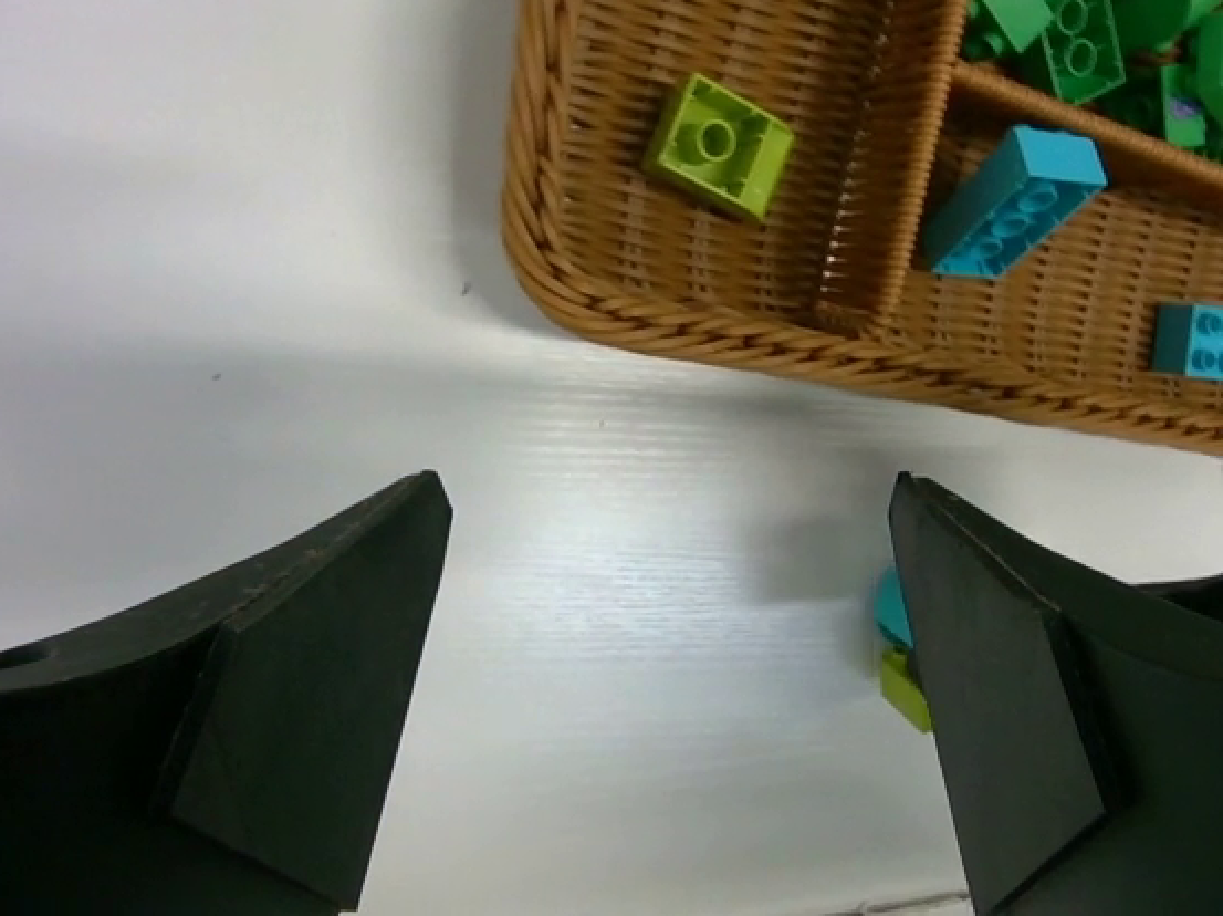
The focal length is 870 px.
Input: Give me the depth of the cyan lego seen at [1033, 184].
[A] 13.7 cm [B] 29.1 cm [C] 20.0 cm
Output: [B] 29.1 cm
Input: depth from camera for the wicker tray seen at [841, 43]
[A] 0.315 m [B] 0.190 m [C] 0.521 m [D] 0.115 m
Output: [A] 0.315 m
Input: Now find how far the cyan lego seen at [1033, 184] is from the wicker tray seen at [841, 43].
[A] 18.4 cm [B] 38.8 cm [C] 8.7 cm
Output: [C] 8.7 cm
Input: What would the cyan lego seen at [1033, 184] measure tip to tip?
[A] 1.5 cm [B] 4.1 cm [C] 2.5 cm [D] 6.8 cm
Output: [D] 6.8 cm
